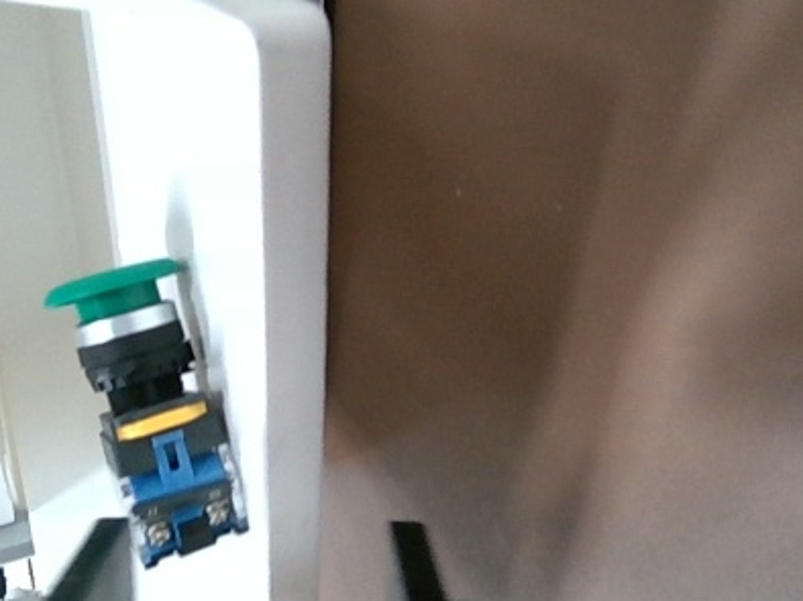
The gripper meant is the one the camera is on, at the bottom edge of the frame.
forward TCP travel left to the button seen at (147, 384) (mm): 53
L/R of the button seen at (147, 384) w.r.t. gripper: left
